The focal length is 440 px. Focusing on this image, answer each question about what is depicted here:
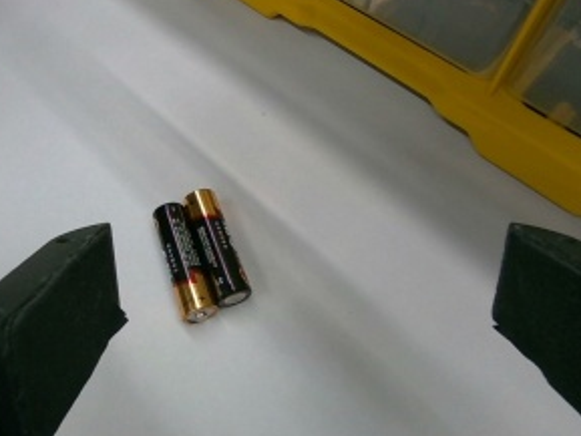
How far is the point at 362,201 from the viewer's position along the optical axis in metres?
0.193

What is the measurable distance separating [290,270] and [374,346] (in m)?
0.043

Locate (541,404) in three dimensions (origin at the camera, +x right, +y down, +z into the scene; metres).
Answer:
(0.085, 0.064, 0.153)

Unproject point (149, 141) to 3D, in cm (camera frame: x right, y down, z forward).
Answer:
(-6.9, -3.7, 20.8)

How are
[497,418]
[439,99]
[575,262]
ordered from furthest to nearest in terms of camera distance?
1. [439,99]
2. [497,418]
3. [575,262]

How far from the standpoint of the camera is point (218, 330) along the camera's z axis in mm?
164

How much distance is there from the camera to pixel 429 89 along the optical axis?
0.206 m

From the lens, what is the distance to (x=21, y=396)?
0.198 ft

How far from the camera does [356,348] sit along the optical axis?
0.161m

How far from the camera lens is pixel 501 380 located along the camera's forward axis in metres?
0.157

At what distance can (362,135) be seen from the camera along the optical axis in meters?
0.211

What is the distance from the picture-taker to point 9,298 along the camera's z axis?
6.4 cm

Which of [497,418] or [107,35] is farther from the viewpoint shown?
[107,35]

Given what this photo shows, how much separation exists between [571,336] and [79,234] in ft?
0.307

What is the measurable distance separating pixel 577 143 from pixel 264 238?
0.429 ft

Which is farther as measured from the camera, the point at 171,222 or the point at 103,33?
the point at 103,33

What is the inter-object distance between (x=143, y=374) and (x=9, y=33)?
223 mm

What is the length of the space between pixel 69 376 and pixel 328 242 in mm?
123

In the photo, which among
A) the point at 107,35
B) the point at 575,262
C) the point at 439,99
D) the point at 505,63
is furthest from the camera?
the point at 107,35

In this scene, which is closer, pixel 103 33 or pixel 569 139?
pixel 569 139

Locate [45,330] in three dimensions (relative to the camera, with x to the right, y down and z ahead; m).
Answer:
(-0.039, 0.018, 0.066)

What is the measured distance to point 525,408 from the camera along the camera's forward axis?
0.500 ft

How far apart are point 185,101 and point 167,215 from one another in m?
0.076
